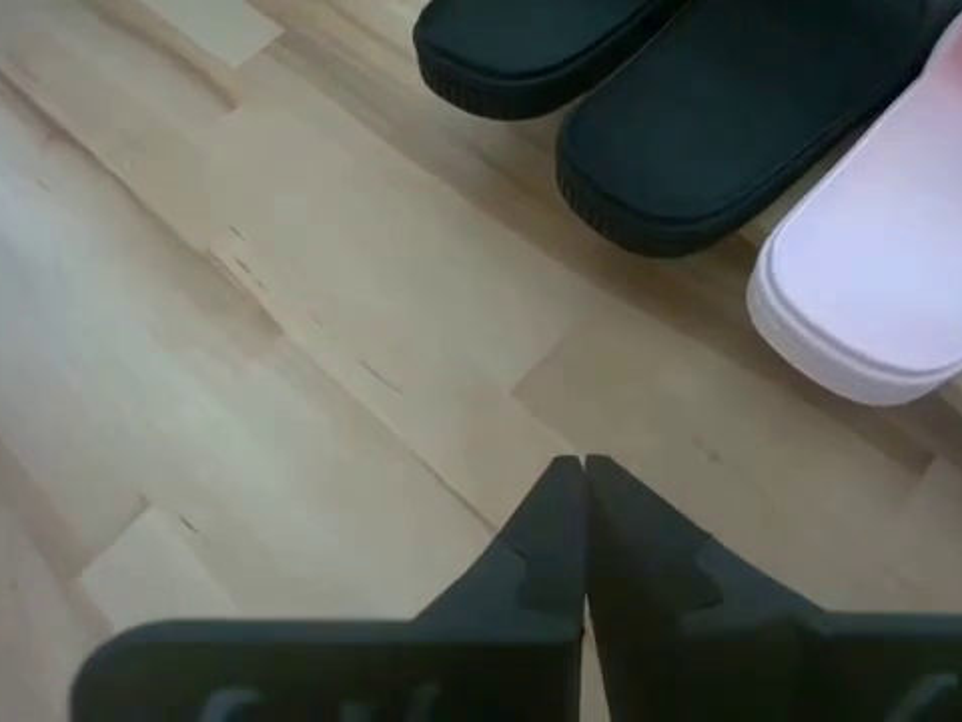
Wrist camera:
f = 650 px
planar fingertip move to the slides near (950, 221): Right 13cm and up 3cm.
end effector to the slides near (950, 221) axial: 13cm.
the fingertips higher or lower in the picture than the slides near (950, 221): Lower.
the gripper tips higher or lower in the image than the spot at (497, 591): Higher.
